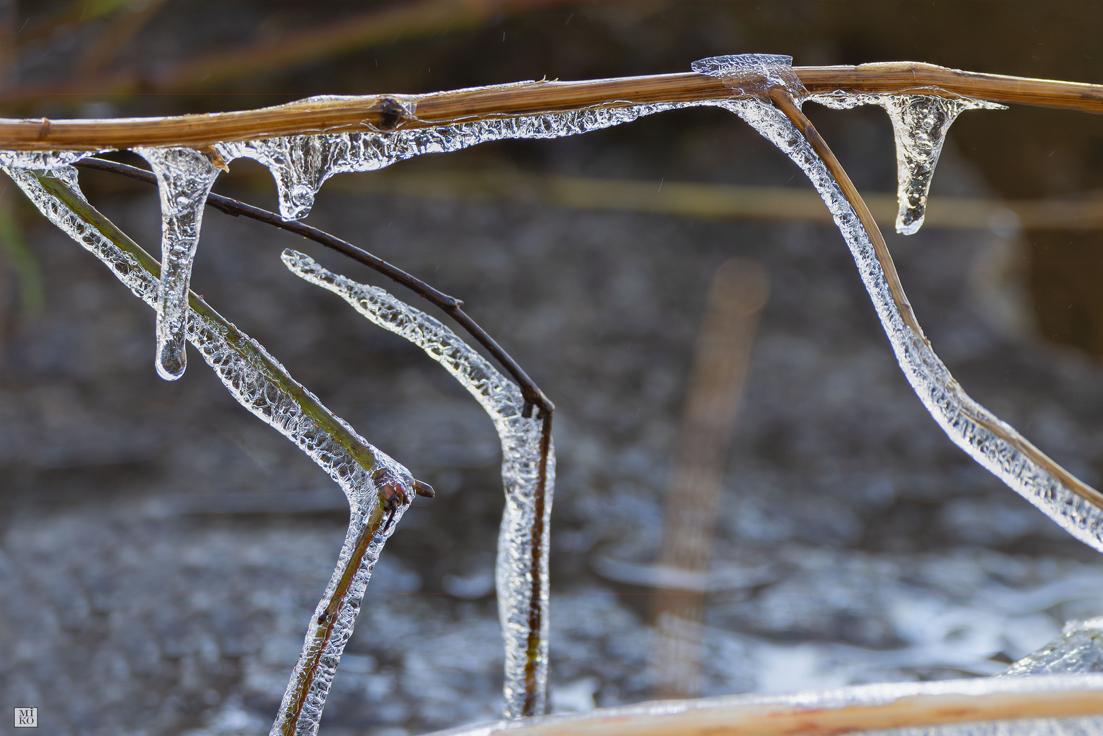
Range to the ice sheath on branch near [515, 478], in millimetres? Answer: It's roughly 332 mm from the lens.
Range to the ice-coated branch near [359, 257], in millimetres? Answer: It's roughly 292 mm from the lens.
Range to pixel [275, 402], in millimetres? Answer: It's roughly 297 mm from the lens.
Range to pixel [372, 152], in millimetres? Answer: It's roughly 280 mm from the lens.
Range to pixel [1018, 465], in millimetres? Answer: It's roughly 307 mm from the lens.
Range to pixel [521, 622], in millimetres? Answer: It's roughly 334 mm from the lens.
